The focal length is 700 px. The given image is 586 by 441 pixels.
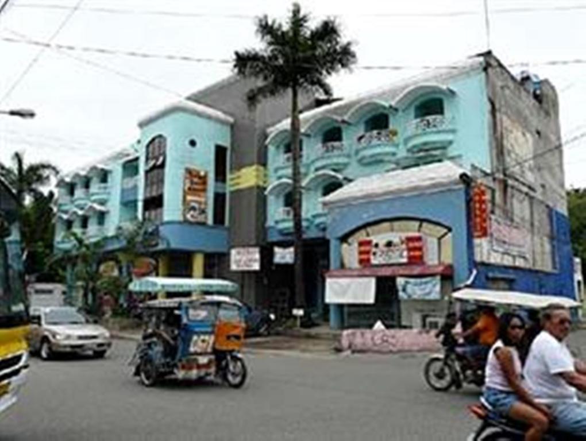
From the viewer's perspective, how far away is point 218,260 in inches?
1555

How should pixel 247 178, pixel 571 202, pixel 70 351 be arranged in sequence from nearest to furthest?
pixel 70 351, pixel 247 178, pixel 571 202

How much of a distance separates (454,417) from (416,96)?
21.9m

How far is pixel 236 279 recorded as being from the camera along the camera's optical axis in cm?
3822

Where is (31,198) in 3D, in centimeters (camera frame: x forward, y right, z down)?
(4888, -1829, -155)

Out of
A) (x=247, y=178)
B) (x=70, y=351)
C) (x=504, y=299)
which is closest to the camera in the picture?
(x=504, y=299)

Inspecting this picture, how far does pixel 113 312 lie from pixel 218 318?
25.0 meters

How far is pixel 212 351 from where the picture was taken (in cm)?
1391

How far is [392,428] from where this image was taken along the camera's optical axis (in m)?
9.13

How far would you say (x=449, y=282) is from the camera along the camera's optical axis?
25797 millimetres

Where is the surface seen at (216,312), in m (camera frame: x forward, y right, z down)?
(14.13, -1.55, 1.85)

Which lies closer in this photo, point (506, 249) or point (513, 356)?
point (513, 356)

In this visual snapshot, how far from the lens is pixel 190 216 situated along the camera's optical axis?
122 feet

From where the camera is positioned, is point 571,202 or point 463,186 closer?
point 463,186

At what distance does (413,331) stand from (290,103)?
61.0 ft

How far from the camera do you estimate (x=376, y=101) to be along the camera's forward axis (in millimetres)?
31609

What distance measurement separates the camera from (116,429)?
891 cm

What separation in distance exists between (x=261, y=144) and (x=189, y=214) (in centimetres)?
554

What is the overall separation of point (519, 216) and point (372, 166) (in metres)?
6.79

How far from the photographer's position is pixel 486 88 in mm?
28562

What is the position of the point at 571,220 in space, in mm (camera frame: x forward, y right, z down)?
(50750, 20240, -21)

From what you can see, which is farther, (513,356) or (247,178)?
(247,178)

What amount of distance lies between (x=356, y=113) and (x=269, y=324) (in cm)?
1051
